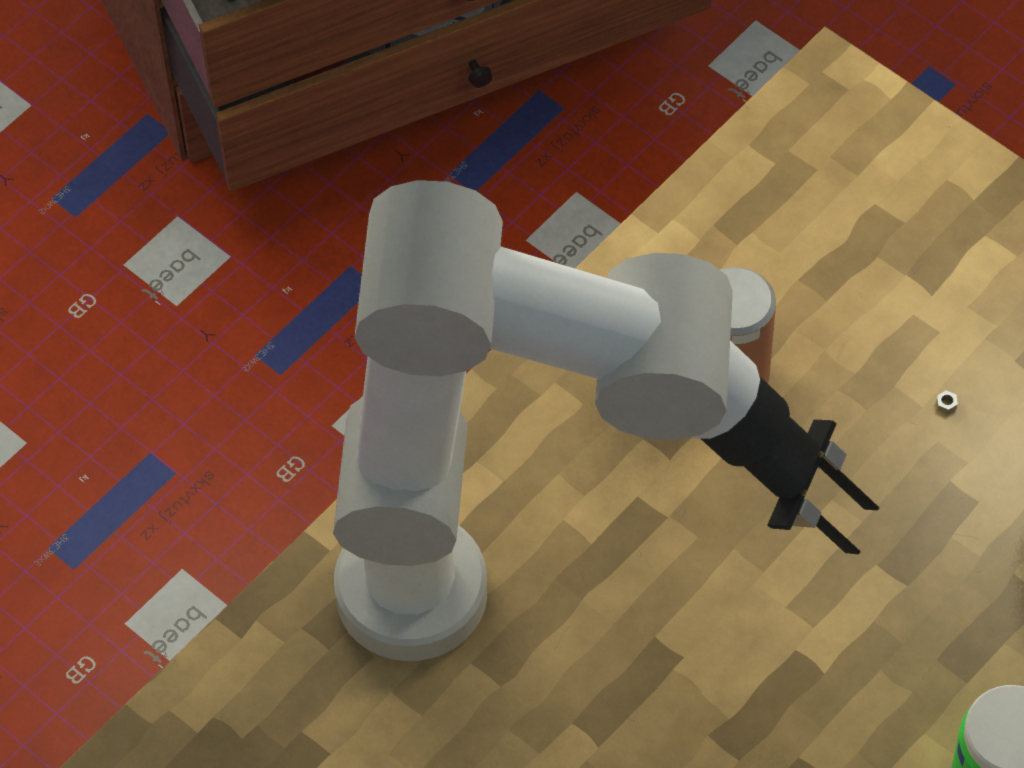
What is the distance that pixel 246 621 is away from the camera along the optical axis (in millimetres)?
2803

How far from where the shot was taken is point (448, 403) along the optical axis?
249.4cm

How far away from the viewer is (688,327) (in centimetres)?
246.0

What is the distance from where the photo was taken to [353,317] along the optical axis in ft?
13.079

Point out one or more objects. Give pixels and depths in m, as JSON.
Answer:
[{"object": "nut", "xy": [949, 397], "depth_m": 2.894}]

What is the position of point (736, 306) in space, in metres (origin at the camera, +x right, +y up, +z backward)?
(0.183, 0.063, -2.806)

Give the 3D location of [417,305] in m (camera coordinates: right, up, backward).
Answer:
(-0.064, 0.053, -2.335)

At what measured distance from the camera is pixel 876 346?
2.927m

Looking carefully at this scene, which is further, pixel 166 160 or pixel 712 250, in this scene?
pixel 166 160

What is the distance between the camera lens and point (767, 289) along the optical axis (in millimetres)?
2814

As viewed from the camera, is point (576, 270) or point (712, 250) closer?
point (576, 270)

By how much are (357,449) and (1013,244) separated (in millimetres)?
687

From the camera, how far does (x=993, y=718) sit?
264.1cm

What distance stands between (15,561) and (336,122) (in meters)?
0.608

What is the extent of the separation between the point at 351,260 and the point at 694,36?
520 mm

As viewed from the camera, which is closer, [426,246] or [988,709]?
[426,246]

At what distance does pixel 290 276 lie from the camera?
4017 millimetres

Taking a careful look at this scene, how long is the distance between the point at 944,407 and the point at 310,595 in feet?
1.816
